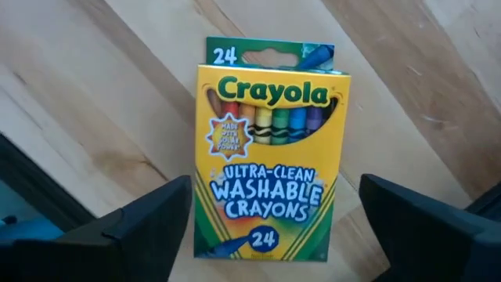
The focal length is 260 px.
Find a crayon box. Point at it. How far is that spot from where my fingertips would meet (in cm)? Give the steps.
Where the fingertips would meet: at (279, 185), depth: about 10.9 cm
Crayon box: at (270, 149), depth: about 11.9 cm
Forward = object depth - fingertip depth = 11.9 - 10.9 = 1.0 cm
Right of the fingertips: about -0.3 cm
Down from the fingertips: about -1.5 cm
Distance = sqrt(forward^2 + right^2 + down^2) = sqrt(1.0^2 + (-0.3)^2 + (-1.5)^2) = 1.8 cm
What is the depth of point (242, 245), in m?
0.127
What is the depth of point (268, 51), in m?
0.143
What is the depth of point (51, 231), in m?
0.152
